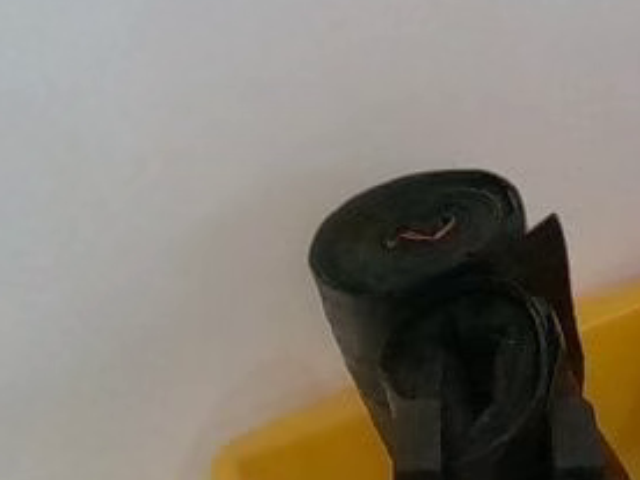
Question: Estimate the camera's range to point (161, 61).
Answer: About 10.0 in from the camera.

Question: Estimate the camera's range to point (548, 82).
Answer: About 11.1 in from the camera.

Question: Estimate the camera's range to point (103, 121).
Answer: About 10.1 in from the camera.

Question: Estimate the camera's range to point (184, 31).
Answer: About 9.9 in from the camera.

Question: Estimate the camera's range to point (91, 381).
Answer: About 11.4 in from the camera.

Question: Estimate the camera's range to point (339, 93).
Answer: About 10.6 in from the camera.

